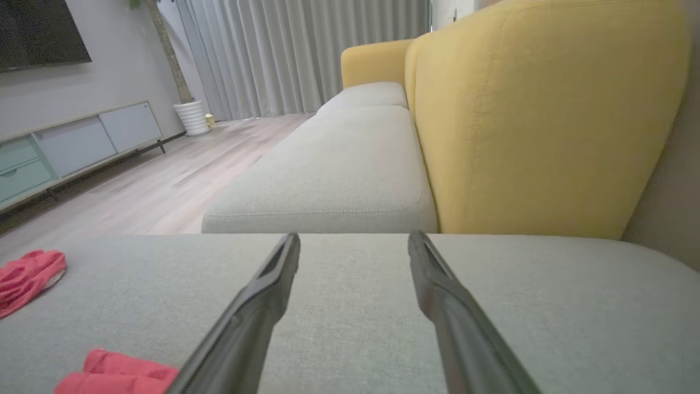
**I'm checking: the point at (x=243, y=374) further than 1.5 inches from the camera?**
yes

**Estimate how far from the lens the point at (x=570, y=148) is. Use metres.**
0.385 metres

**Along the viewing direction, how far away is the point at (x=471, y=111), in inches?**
16.2 inches

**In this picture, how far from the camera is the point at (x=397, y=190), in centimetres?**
60.5 centimetres

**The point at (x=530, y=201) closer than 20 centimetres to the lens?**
no

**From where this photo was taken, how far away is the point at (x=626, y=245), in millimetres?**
360 millimetres

